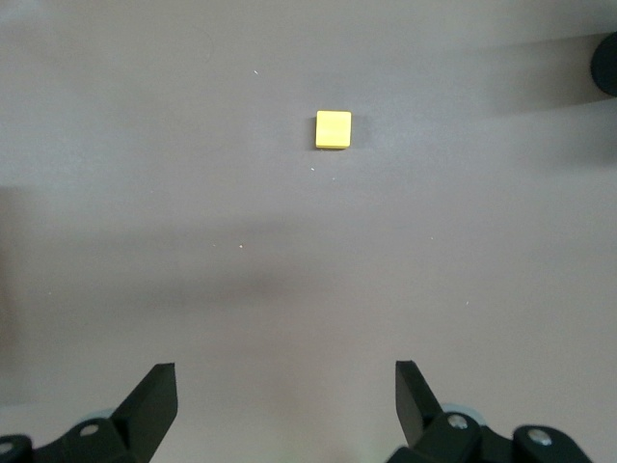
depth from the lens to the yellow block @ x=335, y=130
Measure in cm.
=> 54.2 centimeters
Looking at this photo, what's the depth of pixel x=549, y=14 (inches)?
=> 21.8 inches
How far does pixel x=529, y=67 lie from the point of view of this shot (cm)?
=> 56.7 centimeters
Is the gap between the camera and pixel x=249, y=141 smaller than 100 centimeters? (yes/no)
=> Yes
